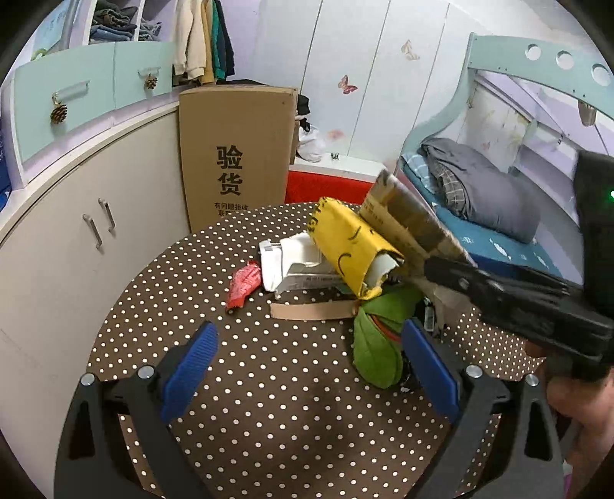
Q: Please estimate how far point column 290, row 390 lies from point column 354, row 387. In cm, please.
A: around 5.2 centimeters
Q: Would you say point column 169, row 87 sits under 50 centimeters away from the camera? Reply YES or NO.
A: NO
Q: Which one is closer up, point column 398, row 171 or point column 290, row 390?
A: point column 290, row 390
Q: nearer the camera? point column 290, row 458 or point column 235, row 379
A: point column 290, row 458
Q: Tell me the distance from the viewpoint to point column 354, row 387. In cm, please.
A: around 17.0 centimeters
Q: Depth of point column 334, row 388 from the viewer (cm)?
A: around 16.8 centimeters
